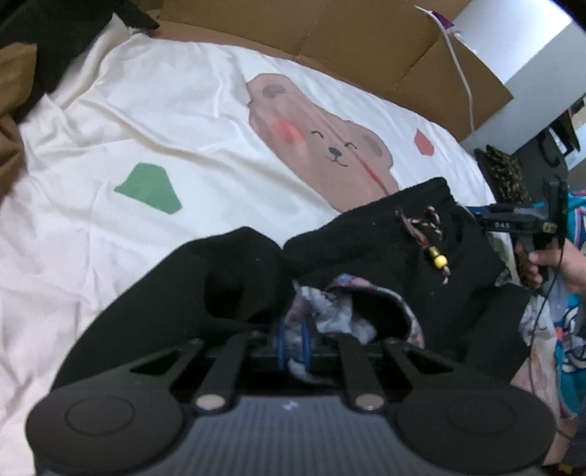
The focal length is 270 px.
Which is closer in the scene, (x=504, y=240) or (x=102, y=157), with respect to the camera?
(x=102, y=157)

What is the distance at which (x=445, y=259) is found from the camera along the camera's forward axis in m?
0.229

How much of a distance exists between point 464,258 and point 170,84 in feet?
1.214

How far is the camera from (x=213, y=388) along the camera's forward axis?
0.061m

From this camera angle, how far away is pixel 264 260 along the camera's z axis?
17.5 centimetres

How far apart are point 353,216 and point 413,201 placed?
0.307 ft

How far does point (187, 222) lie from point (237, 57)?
26.5 centimetres

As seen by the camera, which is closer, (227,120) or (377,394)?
(377,394)

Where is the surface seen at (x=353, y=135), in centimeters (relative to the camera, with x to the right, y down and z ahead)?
(7.9, -15.2, 31.4)

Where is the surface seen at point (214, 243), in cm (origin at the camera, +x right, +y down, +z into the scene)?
(-4.8, -0.7, 16.2)

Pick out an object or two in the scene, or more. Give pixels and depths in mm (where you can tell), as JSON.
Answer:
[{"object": "white cable", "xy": [459, 69]}, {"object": "black knit garment", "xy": [385, 249], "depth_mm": 222}, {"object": "white bedsheet", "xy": [164, 120], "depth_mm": 203}]

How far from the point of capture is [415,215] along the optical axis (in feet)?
0.859

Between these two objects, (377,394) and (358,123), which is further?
(358,123)

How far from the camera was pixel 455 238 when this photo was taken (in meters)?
0.267

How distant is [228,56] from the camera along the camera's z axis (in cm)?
28.1

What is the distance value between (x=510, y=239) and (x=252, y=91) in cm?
54.3

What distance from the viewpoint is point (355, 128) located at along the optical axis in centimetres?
32.3

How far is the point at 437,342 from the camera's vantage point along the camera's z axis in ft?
0.657
